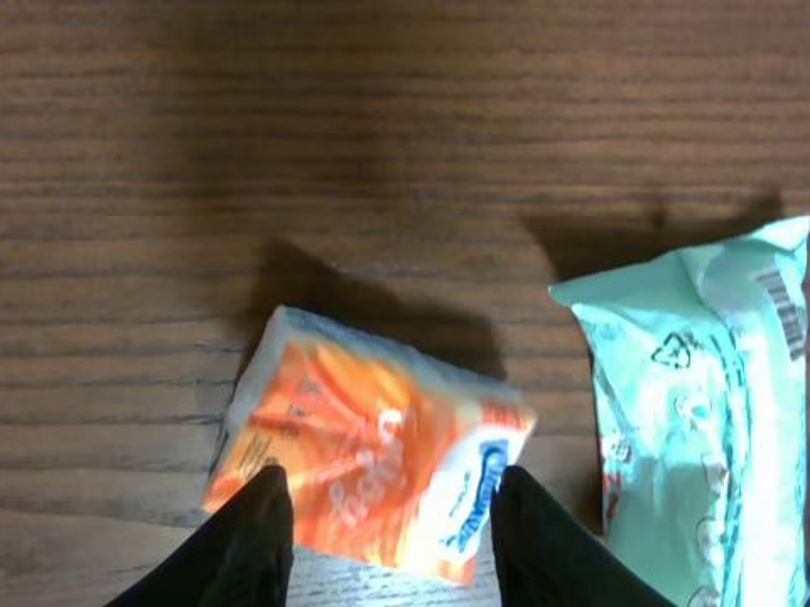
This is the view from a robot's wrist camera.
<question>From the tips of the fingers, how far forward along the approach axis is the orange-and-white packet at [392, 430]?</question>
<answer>About 33 mm.</answer>
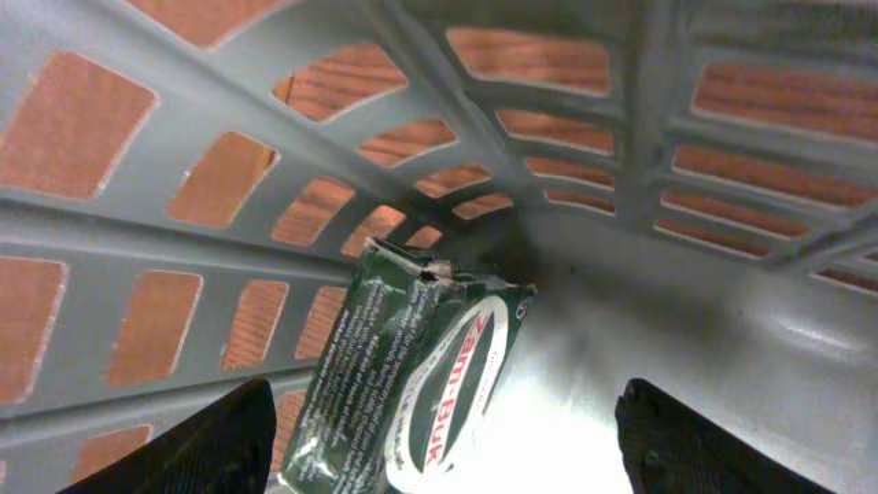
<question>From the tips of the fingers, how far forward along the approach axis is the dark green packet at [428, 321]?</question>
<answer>About 10 mm.</answer>
